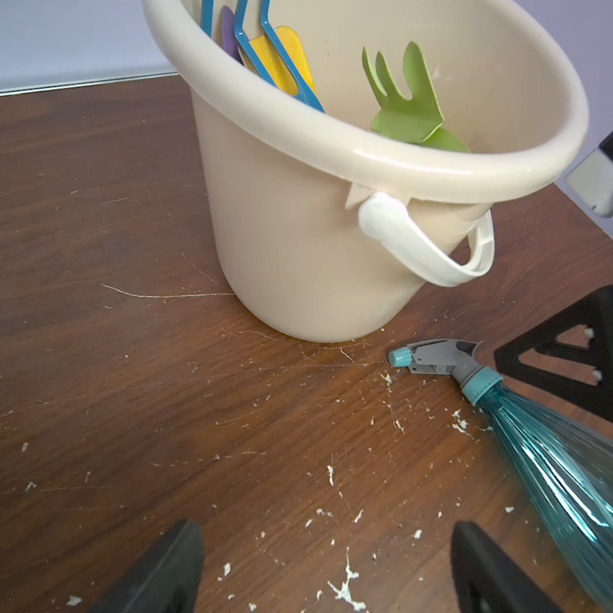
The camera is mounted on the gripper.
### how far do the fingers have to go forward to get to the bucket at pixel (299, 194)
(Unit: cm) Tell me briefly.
About 9.3 centimetres.

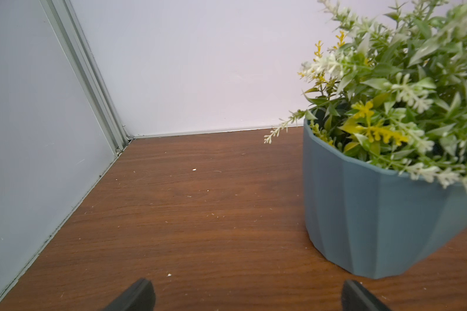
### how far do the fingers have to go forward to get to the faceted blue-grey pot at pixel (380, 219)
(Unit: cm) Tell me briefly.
About 4.1 centimetres.

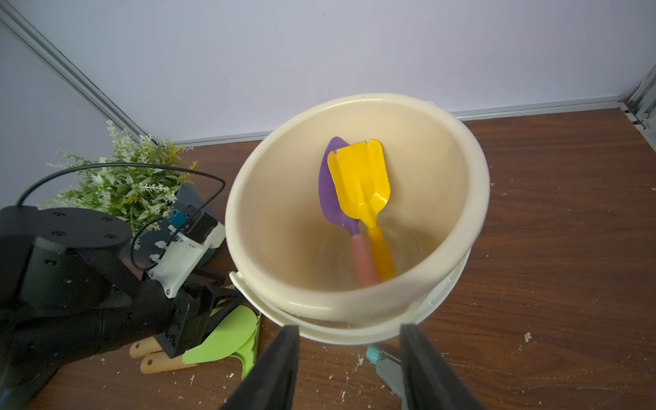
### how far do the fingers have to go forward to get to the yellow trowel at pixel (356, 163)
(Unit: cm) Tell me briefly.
About 20.9 centimetres.

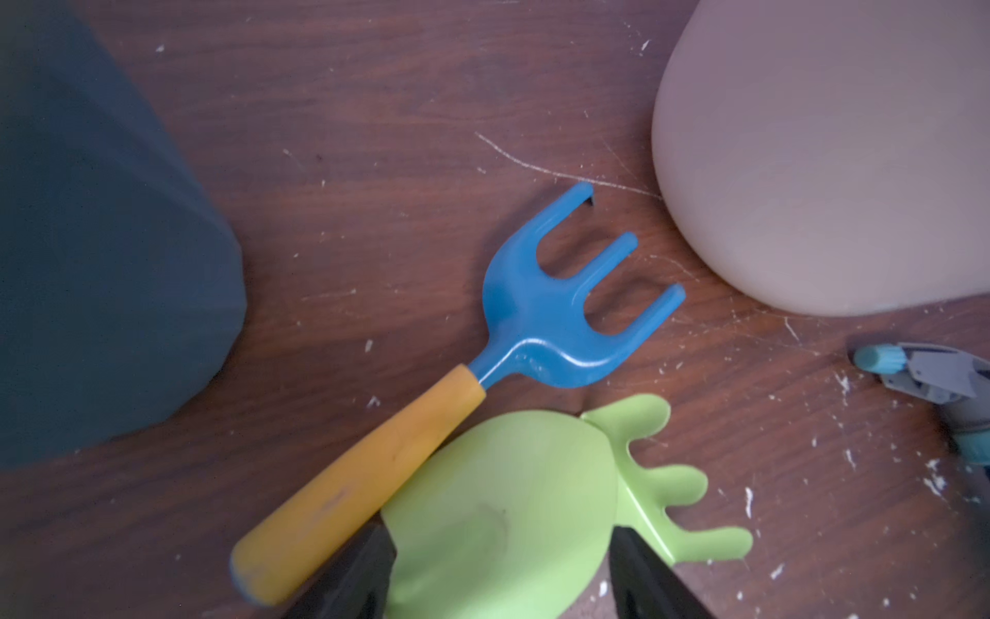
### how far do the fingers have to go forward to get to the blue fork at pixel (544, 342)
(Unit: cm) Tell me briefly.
About 6.8 centimetres.

